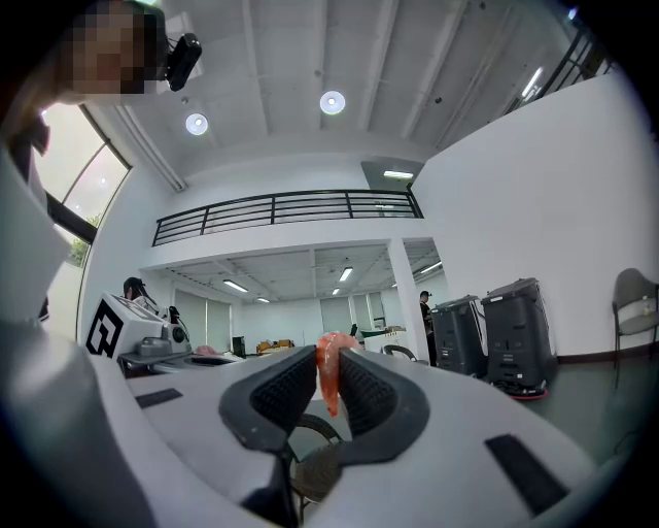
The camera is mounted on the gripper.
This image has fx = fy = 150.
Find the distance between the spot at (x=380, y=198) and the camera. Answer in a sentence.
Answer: The distance from the camera to the spot at (x=380, y=198) is 304.0 centimeters.
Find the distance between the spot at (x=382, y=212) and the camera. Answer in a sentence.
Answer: The distance from the camera to the spot at (x=382, y=212) is 296.1 centimeters.
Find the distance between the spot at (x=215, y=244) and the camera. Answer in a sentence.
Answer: The distance from the camera to the spot at (x=215, y=244) is 216.1 centimeters.
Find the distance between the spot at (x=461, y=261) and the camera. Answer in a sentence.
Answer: The distance from the camera to the spot at (x=461, y=261) is 202.7 centimeters.
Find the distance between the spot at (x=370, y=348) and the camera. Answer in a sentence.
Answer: The distance from the camera to the spot at (x=370, y=348) is 452.6 centimeters.
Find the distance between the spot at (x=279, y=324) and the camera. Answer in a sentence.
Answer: The distance from the camera to the spot at (x=279, y=324) is 609.5 centimeters.
